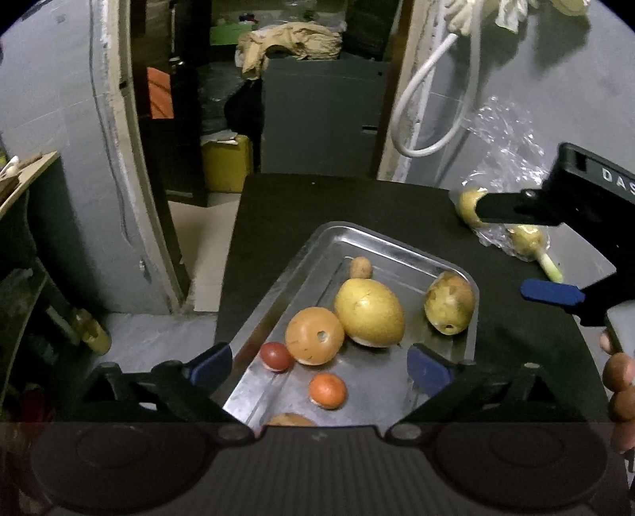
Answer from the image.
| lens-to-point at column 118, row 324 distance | 102.0cm |
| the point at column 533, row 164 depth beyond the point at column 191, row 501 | 29.0cm |
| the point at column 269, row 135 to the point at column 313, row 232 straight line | 81.5cm |
